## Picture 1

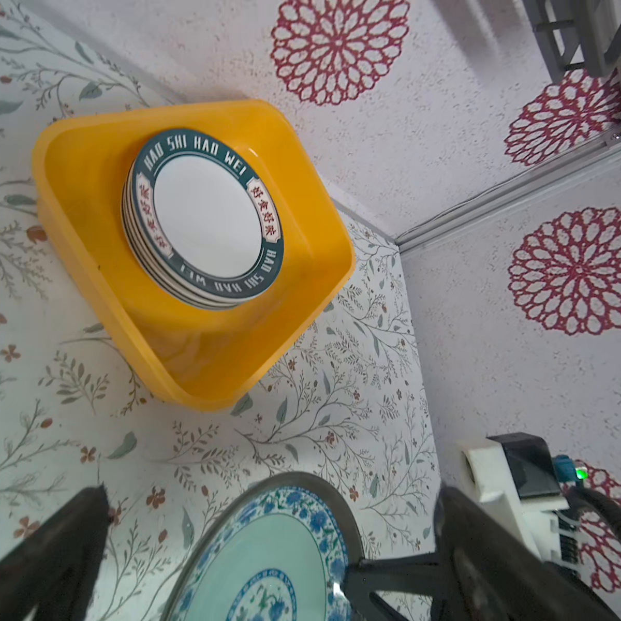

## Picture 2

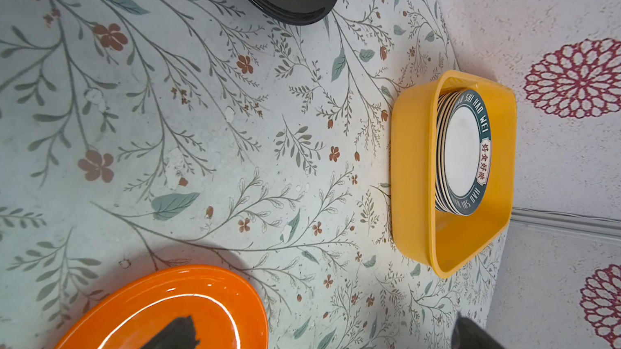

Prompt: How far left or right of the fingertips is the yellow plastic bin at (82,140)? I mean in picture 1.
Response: Left: 14.9 cm

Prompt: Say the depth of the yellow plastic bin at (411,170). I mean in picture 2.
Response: 34.0 cm

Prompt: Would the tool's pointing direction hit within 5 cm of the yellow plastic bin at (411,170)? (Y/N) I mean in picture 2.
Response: N

